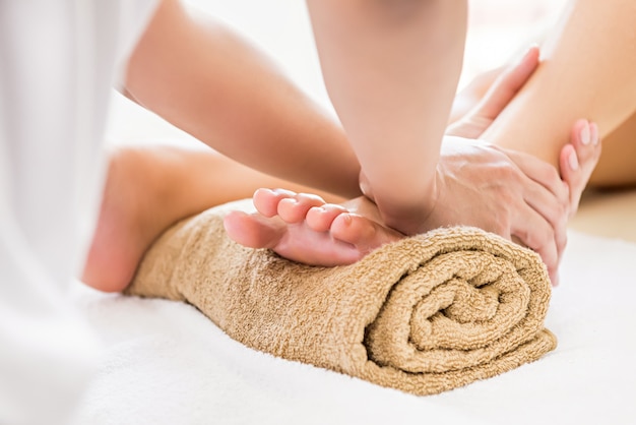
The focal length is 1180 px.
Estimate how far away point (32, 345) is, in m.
0.541
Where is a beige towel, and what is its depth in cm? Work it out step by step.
Location: (366, 302)
Edge pixels: (137, 278), (555, 339)
Span in the image = sqrt((555 - 137)**2 + (339 - 278)**2) = 422 px
Physical span ~ 27.0 cm
Distance = focal length * physical span / span in the image = 1180 * 27.0 / 422 = 75.5 cm
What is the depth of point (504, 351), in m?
0.761
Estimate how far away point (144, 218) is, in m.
0.994
